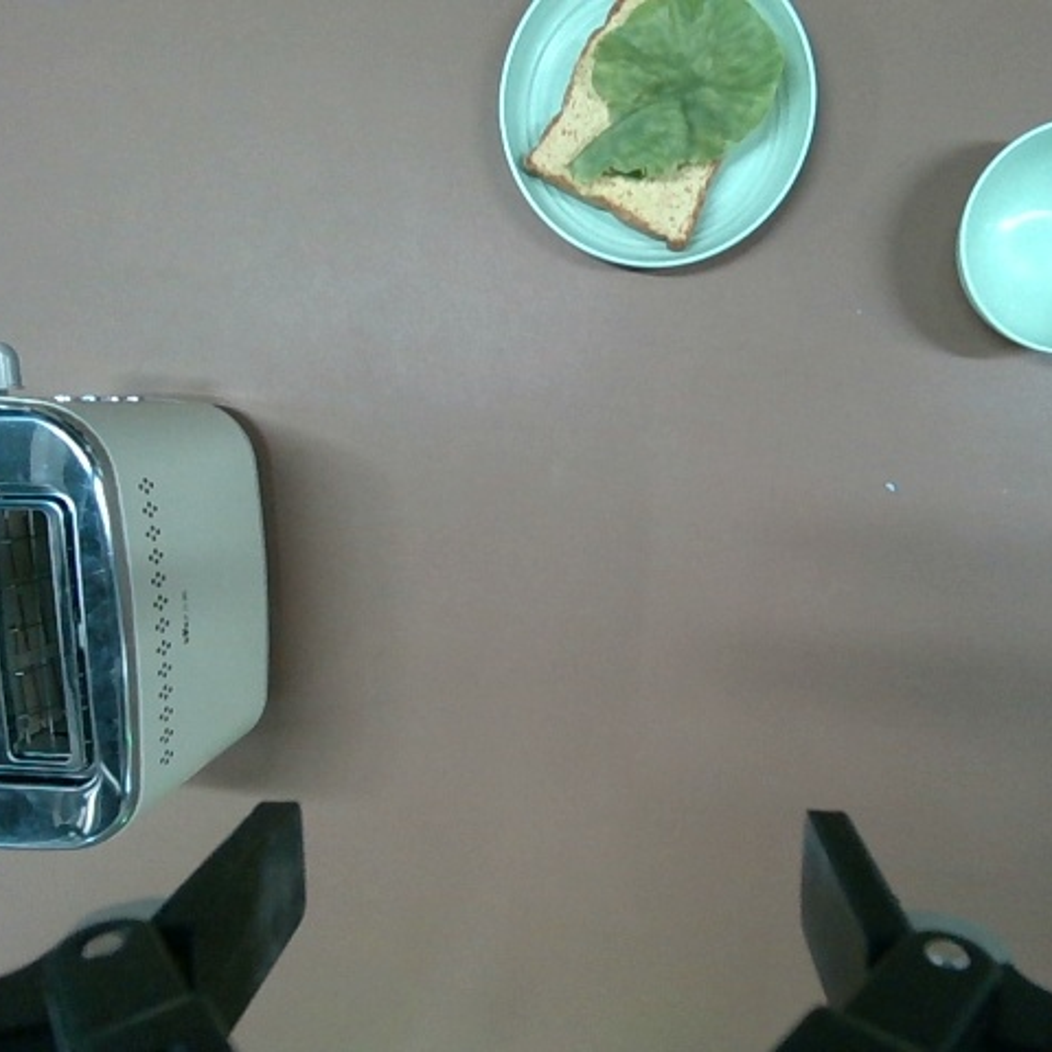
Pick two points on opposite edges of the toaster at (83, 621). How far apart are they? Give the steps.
Actual size: about 25.6 cm
Edge pixels: (83, 395), (83, 844)
Size in pixels = 844 - 395 = 449 px
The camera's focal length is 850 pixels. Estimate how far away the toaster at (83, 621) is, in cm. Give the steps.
Distance = focal length * actual size / size in pixels = 850 * 25.6 / 449 = 48.5 cm
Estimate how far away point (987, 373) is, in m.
0.564
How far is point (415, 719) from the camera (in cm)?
63.2
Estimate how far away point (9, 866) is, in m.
0.678
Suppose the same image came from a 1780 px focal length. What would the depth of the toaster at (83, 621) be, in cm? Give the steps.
Distance = focal length * actual size / size in pixels = 1780 * 25.6 / 449 = 101.5 cm
